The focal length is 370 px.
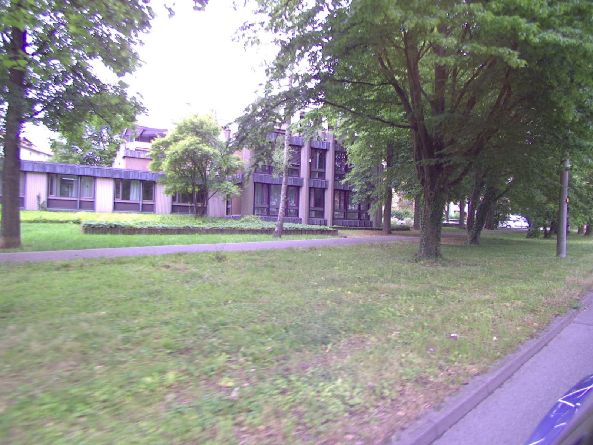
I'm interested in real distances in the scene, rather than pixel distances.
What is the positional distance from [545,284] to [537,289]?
652 millimetres

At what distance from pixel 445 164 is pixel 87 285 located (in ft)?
31.1

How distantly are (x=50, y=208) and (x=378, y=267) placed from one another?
24.7 meters

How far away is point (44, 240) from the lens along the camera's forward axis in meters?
14.6

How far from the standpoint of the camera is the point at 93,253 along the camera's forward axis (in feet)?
37.3

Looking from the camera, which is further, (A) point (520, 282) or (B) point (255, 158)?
(B) point (255, 158)

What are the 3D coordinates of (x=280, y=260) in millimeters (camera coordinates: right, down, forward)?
(-539, 1185, 11840)

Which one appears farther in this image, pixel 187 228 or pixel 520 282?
pixel 187 228

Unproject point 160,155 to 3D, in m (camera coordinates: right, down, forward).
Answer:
(-9.31, -4.41, 24.63)

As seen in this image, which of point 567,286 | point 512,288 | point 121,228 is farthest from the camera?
point 121,228

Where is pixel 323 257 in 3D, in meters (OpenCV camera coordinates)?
(0.92, 1.15, 12.64)

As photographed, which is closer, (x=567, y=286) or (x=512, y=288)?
(x=512, y=288)

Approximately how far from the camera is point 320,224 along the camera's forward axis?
2880cm

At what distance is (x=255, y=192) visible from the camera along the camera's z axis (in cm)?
2813

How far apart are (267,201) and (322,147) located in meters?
6.67

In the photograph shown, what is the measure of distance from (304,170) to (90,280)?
77.3ft

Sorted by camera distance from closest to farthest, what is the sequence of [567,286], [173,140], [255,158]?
[567,286]
[255,158]
[173,140]

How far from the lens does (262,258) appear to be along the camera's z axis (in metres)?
11.9

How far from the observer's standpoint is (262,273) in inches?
360

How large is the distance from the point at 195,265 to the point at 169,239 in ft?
26.3

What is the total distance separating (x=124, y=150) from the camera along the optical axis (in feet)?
120

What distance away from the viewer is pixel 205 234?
20320mm

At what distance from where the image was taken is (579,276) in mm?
9254
